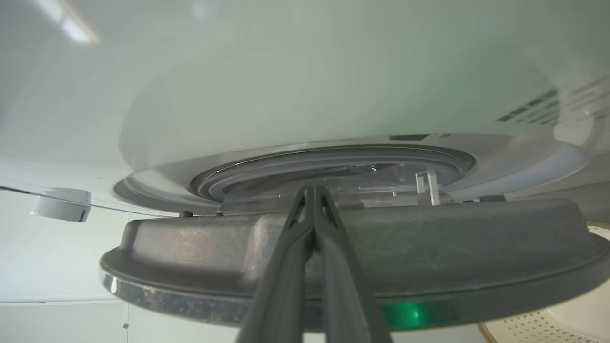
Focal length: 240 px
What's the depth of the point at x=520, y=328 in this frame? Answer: Depth: 41.5 centimetres.
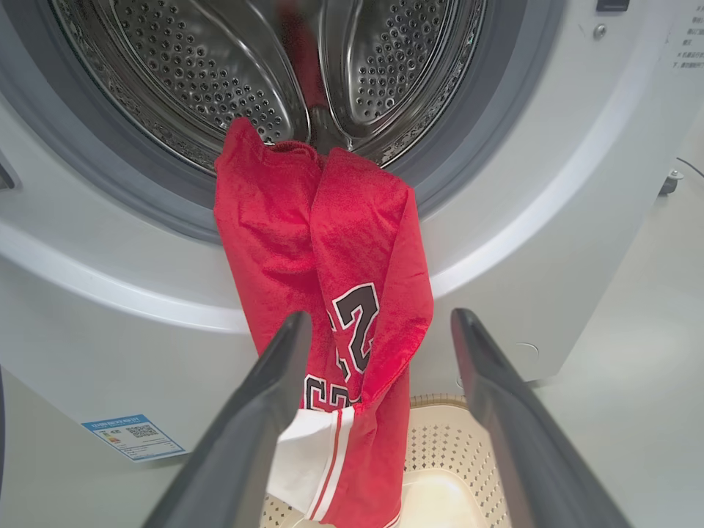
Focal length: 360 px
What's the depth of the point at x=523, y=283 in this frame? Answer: Depth: 31.9 centimetres.
